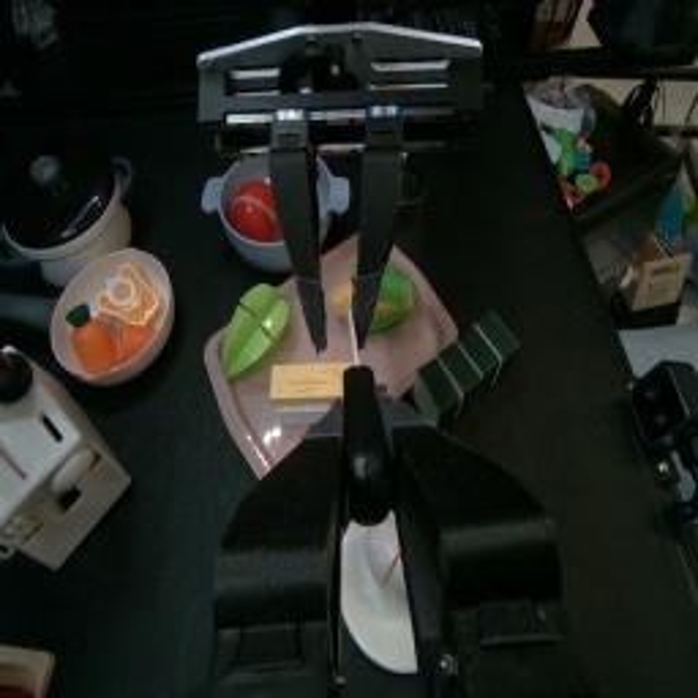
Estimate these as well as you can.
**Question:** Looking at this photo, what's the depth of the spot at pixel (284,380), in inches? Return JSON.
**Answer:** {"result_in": 14.8}

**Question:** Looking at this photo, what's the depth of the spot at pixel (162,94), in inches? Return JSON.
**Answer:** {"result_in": 23.6}

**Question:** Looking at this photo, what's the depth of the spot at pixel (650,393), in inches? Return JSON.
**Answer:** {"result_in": 14.0}

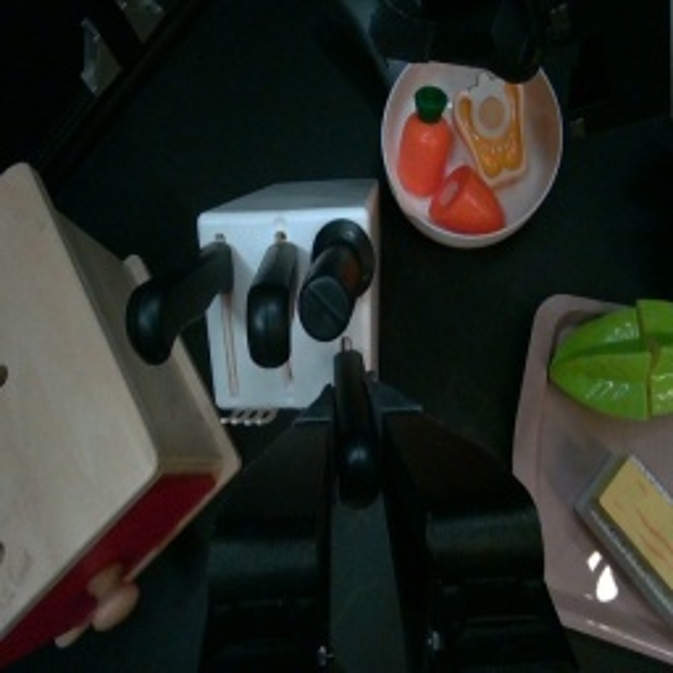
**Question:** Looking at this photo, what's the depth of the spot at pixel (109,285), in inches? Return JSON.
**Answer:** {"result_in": 9.4}

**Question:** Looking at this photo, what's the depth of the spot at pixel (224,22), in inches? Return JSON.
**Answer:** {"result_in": 13.9}

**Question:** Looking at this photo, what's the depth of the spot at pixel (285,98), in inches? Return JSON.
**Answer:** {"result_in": 13.1}

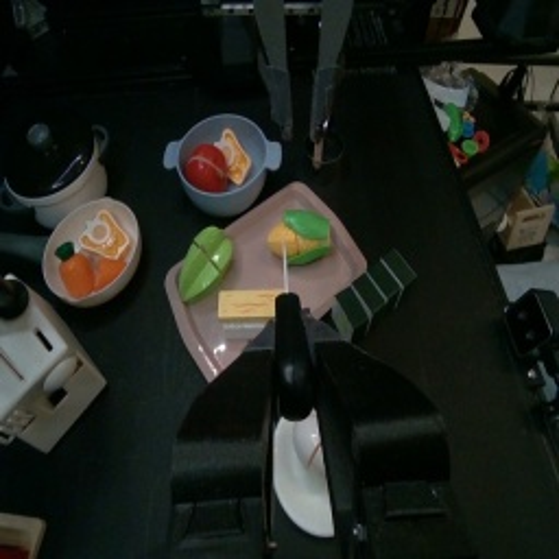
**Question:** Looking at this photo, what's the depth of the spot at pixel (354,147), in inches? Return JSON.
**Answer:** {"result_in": 20.4}

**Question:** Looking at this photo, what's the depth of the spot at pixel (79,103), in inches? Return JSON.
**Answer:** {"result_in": 23.1}

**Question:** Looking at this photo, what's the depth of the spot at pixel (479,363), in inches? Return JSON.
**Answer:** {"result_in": 14.7}

